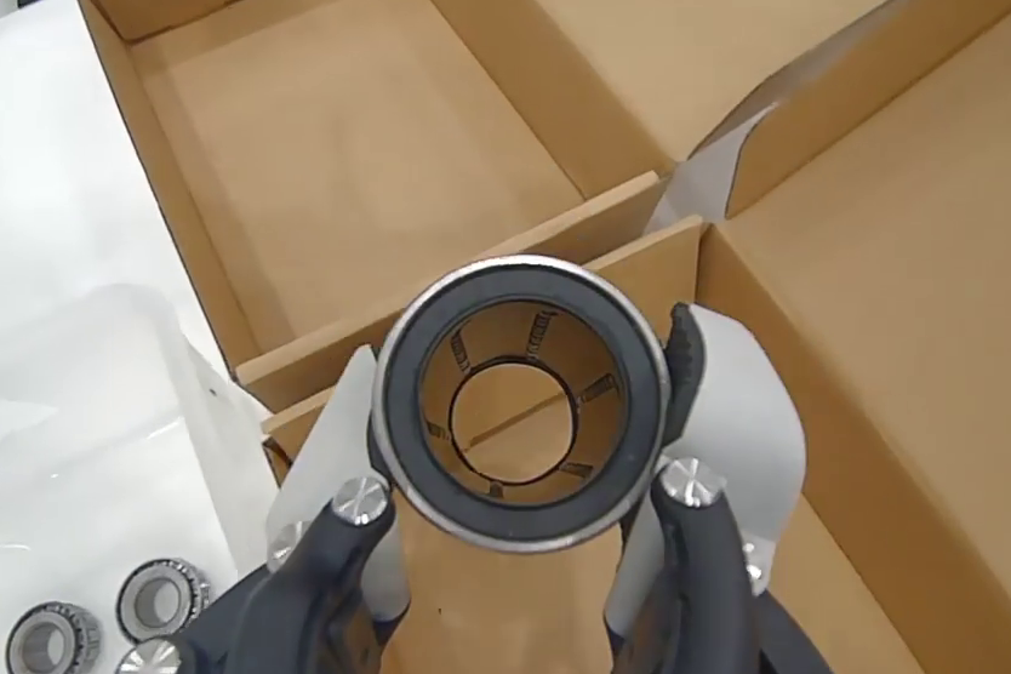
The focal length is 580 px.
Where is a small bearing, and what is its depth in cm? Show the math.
Pixel: (165, 595)
Opposite edges: (116, 612), (207, 582)
Apparent size = √((207 - 116)² + (612 - 582)²) = 96 px
Physical size ≈ 4.0 cm
Depth = focal length × physical size / apparent size = 580 × 4.0 / 96 = 24.2 cm
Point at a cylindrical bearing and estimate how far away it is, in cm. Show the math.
Pixel: (548, 320)
Opposite edges: (487, 547), (551, 258)
Apparent size = √((551 - 487)² + (547 - 258)²) = 296 px
Physical size ≈ 4.9 cm
Depth = focal length × physical size / apparent size = 580 × 4.9 / 296 = 9.6 cm
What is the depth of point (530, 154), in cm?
33.9
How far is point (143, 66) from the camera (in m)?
0.37
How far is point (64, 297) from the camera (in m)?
0.32
